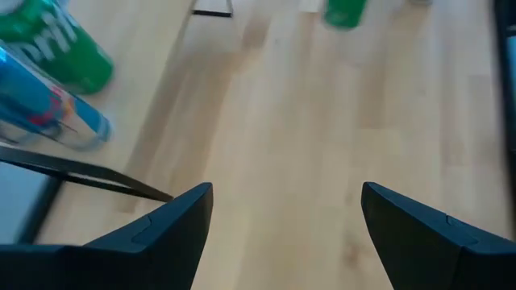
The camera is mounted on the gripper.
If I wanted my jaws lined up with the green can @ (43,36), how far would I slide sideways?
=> 0.220 m to the left
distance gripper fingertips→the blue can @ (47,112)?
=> approx. 0.245 m
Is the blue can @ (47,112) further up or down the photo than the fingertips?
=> up
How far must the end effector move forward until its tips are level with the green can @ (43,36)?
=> approx. 0.174 m
